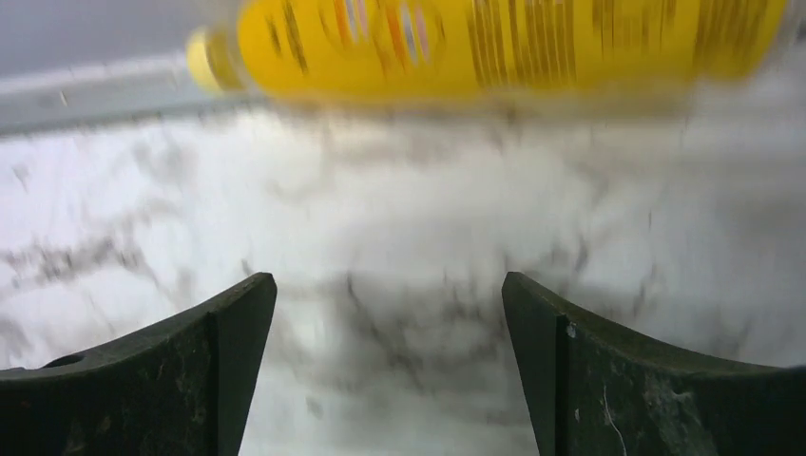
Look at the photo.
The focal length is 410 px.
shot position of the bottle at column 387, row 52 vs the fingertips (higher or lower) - Higher.
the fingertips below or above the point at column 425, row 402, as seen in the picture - Above.
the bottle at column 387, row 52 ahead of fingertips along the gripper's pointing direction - 1.9 inches.
